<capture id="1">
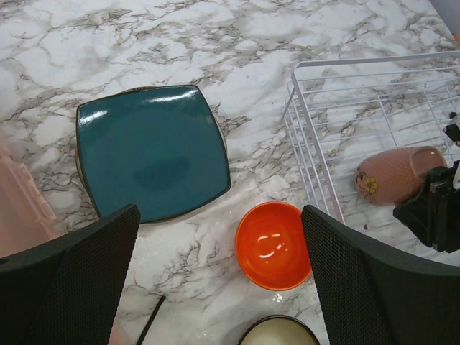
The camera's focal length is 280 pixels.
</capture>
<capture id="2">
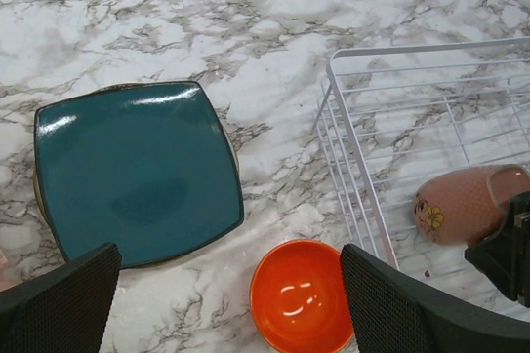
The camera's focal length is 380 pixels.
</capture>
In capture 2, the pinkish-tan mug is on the right.
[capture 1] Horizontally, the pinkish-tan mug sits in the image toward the right.
